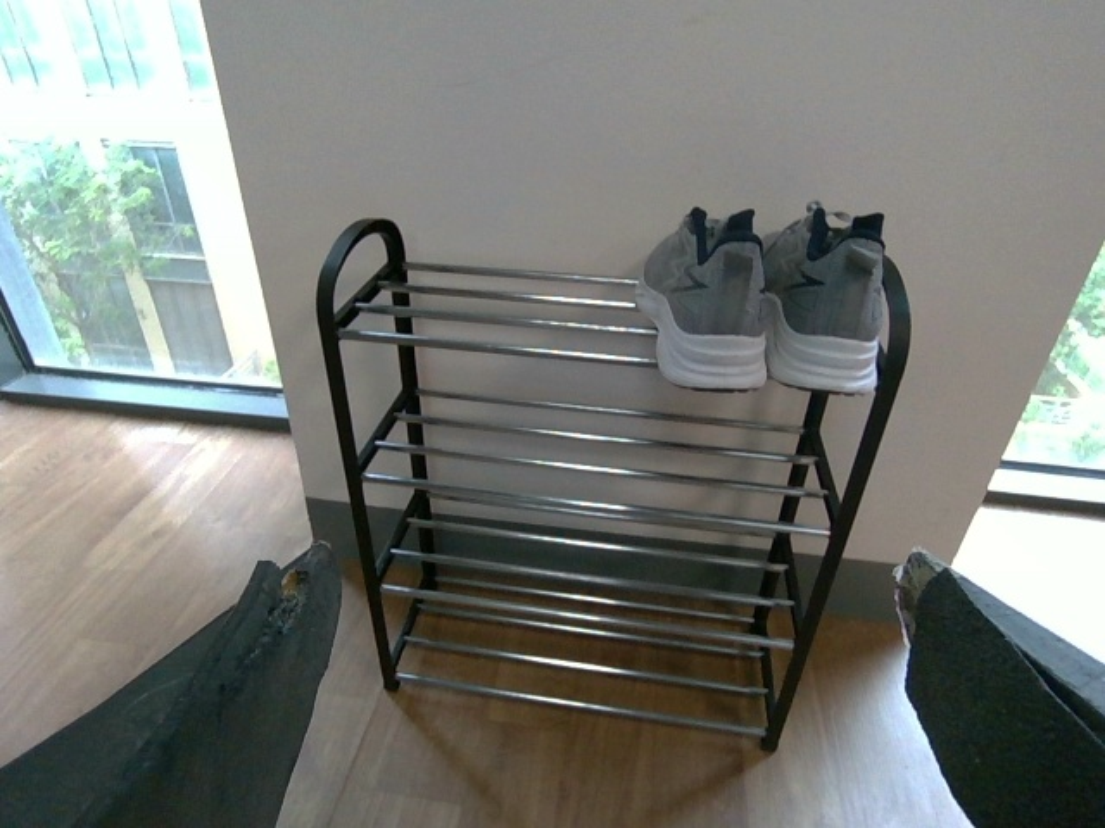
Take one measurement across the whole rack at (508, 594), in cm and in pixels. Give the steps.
True size ≈ 46.5 cm
Edge pixels: (344, 466), (859, 506)
Apparent size = √((859 - 344)² + (506 - 466)²) = 517 px
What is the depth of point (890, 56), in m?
0.56
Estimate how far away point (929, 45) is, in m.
0.55
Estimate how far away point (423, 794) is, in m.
0.75
